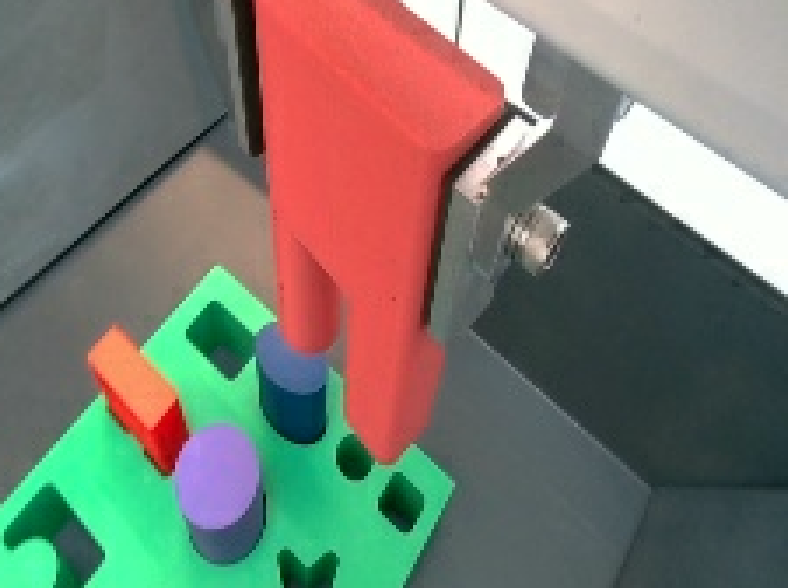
Query: To grasp the purple cylinder, what opening width is needed? No need to be exact.
Result: Somewhere near 46 millimeters.
Query: I need the actual distance from the purple cylinder at pixel (215,491) to the tall blue peg at pixel (299,386), not the on-screen one. No need to be exact.
Result: 71 millimeters or so.
